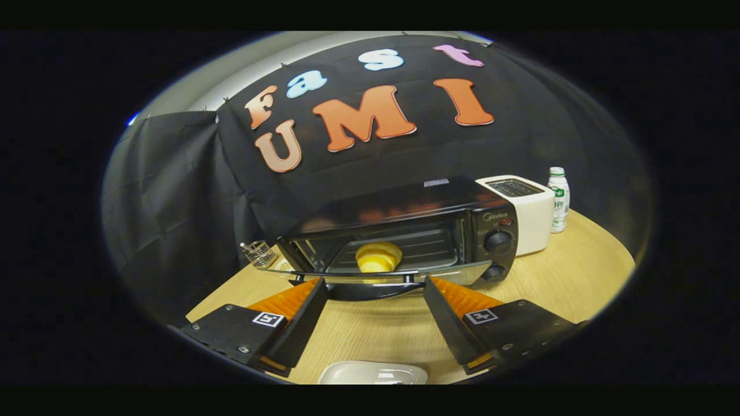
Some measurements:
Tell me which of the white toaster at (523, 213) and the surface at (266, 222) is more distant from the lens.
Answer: the surface at (266, 222)
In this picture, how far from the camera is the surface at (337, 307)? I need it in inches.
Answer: 14.0 inches
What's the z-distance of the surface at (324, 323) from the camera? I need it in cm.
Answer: 31.3 centimetres
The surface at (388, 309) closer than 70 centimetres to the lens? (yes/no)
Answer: yes
